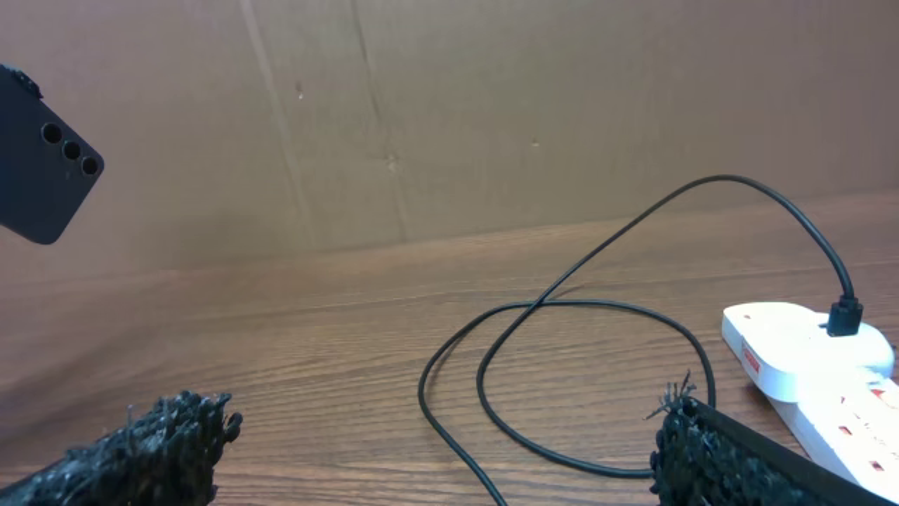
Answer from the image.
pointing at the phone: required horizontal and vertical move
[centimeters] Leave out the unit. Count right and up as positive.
-25.9, 0.0
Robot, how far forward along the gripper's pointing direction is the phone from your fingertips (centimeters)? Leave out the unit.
21.8
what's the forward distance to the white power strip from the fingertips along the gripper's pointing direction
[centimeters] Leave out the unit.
13.6
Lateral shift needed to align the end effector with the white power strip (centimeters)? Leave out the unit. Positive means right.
21.3
